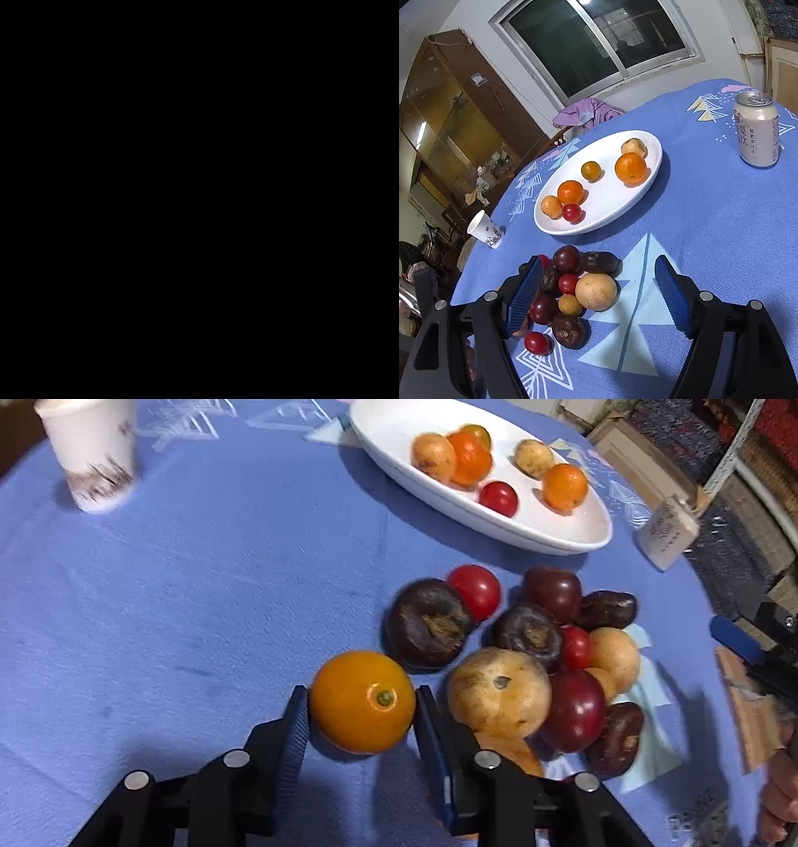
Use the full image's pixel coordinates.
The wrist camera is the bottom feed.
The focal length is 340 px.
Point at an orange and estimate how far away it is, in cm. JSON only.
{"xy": [363, 702], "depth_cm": 10.2}
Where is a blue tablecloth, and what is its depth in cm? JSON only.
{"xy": [200, 591], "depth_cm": 15.4}
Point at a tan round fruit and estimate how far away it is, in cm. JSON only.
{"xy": [498, 693], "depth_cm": 12.3}
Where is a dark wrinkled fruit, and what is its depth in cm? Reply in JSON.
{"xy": [428, 623], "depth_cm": 14.6}
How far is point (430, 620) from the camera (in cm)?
14.6
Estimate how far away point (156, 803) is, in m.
0.061
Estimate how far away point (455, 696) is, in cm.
13.2
